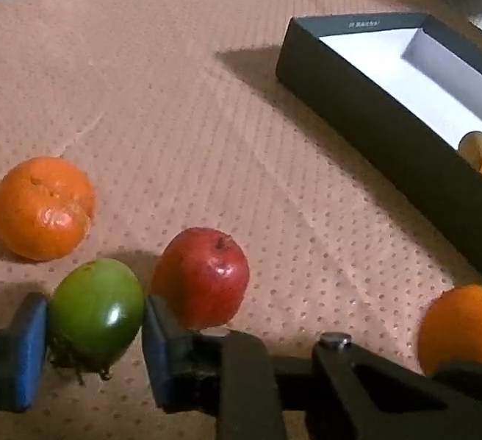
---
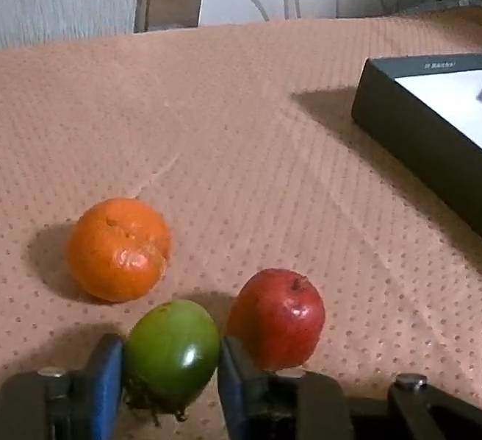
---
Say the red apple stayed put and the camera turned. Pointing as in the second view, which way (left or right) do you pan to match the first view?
Right

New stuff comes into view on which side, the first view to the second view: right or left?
Left

